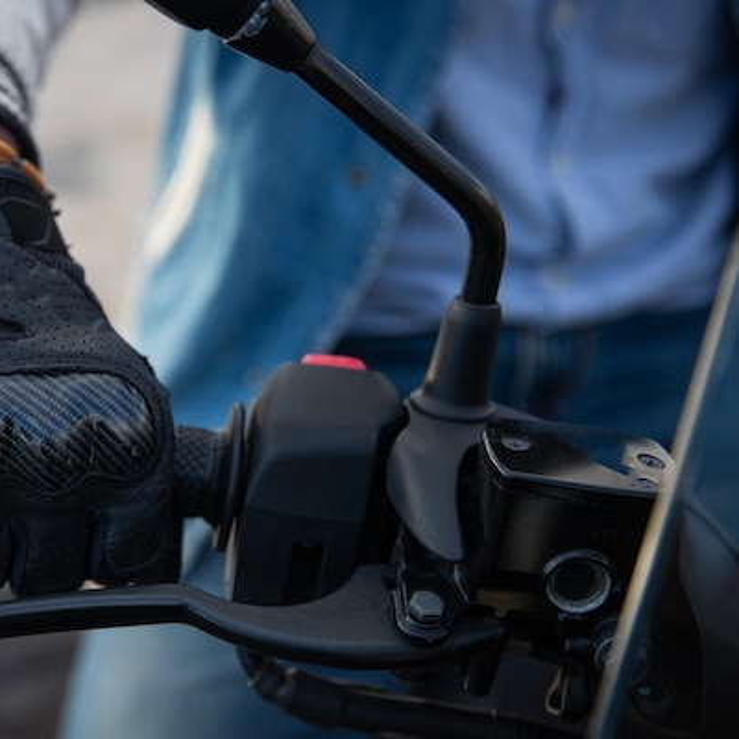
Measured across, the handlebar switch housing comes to 0.04 m.
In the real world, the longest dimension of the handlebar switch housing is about 0.06 m.
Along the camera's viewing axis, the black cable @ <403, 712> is 0.54 m out.
